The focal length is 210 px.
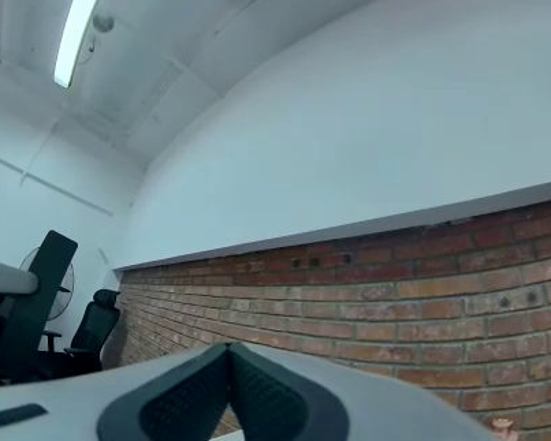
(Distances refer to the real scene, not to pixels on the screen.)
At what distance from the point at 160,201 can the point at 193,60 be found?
133.6 cm

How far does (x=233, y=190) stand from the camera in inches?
39.97

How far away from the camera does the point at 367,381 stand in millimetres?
70

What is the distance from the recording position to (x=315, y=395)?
6.1cm

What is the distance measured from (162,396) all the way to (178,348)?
117.6 centimetres

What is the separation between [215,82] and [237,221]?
1625 mm

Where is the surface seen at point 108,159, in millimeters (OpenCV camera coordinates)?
(-2285, -951, 2280)

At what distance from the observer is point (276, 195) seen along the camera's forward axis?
0.816 meters

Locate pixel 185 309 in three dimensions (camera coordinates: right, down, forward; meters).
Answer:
(-0.507, 0.514, 1.037)

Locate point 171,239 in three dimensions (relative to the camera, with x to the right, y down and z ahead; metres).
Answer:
(-0.662, 0.116, 1.205)

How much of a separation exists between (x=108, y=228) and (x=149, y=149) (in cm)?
125.6

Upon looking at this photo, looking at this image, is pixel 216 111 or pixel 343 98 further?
pixel 216 111

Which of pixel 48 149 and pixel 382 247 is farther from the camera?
pixel 48 149

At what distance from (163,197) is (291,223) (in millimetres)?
1434

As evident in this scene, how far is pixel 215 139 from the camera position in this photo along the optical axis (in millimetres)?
1467

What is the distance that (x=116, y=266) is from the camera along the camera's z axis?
1.778m

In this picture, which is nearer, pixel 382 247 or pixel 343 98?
pixel 382 247

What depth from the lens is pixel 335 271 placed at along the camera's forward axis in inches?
27.14

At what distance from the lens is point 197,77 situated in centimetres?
163.7

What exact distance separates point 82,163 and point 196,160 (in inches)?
76.46

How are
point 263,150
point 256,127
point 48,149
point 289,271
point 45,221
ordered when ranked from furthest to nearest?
point 48,149 → point 45,221 → point 256,127 → point 263,150 → point 289,271

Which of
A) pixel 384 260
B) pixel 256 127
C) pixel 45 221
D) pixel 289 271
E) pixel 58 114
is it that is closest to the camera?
pixel 384 260

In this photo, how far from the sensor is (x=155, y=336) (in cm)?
108.0
